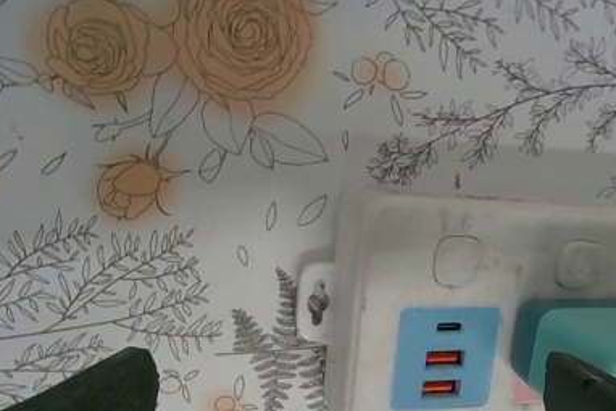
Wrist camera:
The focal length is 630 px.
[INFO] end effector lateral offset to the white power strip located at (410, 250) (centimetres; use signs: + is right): 1.8
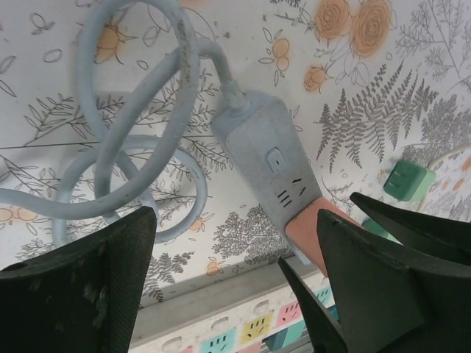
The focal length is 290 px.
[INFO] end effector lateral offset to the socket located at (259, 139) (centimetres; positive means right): 1.4
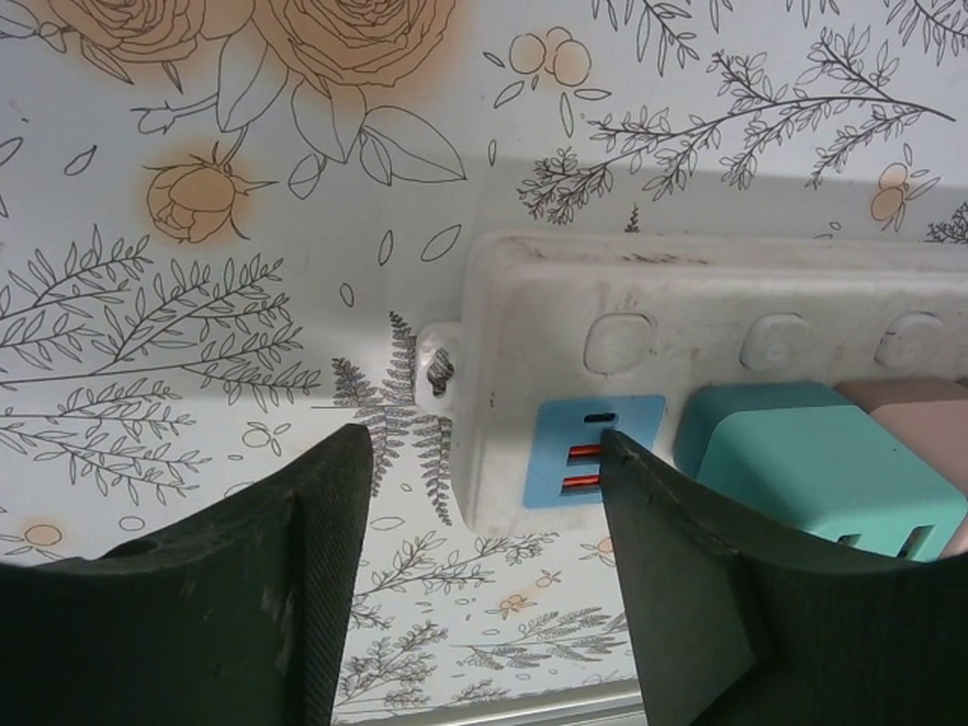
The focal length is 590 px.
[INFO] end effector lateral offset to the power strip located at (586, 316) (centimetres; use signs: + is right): 2.2
